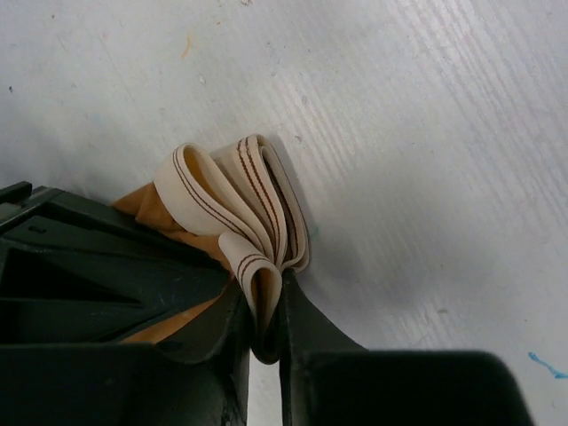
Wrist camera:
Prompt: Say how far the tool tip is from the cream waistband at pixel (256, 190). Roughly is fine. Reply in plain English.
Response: The cream waistband at pixel (256, 190) is 4 centimetres away.

